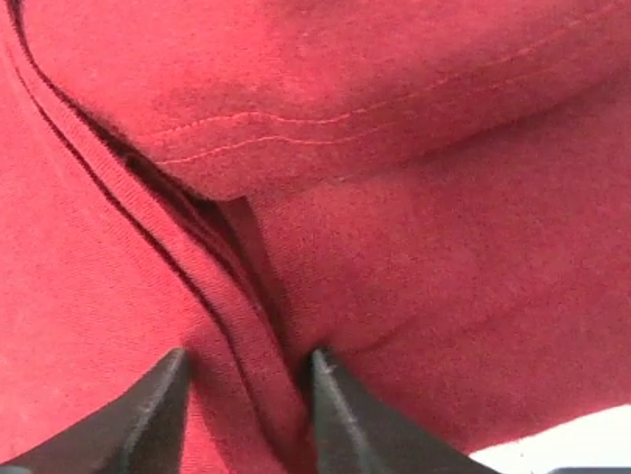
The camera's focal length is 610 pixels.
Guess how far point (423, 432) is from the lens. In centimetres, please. 9.3 centimetres
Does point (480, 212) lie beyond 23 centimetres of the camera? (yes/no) no
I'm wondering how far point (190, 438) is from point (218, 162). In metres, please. 0.073 metres
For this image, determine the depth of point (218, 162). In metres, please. 0.119 metres
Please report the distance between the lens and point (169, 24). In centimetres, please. 10.5 centimetres
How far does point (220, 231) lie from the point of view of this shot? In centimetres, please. 13.6 centimetres
